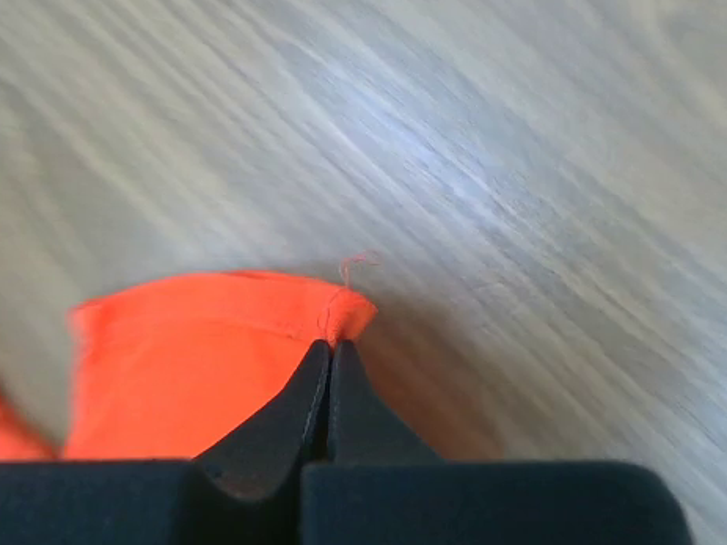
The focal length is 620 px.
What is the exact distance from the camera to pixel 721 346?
0.164 m

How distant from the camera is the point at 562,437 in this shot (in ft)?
0.587

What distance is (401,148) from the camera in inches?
7.67

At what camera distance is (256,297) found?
0.210m

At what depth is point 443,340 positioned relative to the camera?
191 millimetres

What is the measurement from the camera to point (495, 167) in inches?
7.26

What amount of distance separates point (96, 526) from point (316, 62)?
0.628 feet

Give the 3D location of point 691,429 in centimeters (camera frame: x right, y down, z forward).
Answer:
(8.8, 4.2, 16.7)

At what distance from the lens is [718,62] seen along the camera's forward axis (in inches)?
6.40

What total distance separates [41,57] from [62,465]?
261 millimetres

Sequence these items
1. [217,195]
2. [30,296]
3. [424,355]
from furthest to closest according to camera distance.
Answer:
[30,296] → [217,195] → [424,355]

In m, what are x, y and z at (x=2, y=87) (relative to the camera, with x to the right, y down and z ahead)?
(-0.152, -0.078, 0.257)

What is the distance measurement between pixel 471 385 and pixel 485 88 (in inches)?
3.50

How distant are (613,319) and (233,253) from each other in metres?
0.125

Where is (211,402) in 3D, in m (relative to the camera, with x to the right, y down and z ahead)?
(-0.053, 0.045, 0.215)

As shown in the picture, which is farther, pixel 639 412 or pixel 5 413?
pixel 5 413

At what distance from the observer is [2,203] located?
0.258 meters

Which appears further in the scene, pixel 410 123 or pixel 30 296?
pixel 30 296

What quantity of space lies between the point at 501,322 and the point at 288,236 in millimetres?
76

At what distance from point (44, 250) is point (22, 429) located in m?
0.075

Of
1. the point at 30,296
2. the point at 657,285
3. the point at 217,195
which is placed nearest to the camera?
the point at 657,285

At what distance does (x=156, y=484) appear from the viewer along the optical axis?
0.033 metres

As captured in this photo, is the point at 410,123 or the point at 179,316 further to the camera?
the point at 179,316
